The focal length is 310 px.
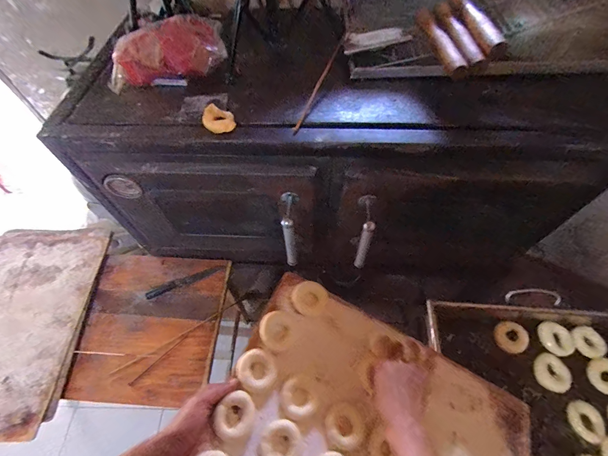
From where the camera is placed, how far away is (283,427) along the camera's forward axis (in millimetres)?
499

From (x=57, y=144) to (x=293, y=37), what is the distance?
1.912 ft

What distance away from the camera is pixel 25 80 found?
1031 mm

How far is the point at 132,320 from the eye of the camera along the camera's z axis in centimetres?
93.5

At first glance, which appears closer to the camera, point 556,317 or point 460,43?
point 460,43

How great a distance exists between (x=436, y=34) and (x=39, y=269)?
4.147ft

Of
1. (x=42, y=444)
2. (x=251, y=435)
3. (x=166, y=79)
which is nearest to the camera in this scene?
(x=251, y=435)

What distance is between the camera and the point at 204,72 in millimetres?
703

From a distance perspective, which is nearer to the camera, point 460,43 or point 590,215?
point 460,43

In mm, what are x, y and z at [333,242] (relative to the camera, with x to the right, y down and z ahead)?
(82, 41, 865)

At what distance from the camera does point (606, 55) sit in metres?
0.705

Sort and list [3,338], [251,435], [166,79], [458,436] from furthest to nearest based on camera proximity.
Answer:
1. [3,338]
2. [166,79]
3. [458,436]
4. [251,435]

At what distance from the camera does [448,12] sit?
2.134 ft

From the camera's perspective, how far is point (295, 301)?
2.026 ft

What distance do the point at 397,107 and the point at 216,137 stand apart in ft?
1.245

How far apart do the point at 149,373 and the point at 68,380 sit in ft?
0.671

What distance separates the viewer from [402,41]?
713 millimetres

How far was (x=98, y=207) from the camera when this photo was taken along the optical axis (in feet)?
3.450

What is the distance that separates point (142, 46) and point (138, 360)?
0.809 metres

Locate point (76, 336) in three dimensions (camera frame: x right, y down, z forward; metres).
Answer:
(-0.654, 0.311, 0.875)

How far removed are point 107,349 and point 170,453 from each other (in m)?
0.569

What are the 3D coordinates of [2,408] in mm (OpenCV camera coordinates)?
(-770, 461, 778)

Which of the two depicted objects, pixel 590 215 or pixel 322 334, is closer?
pixel 322 334
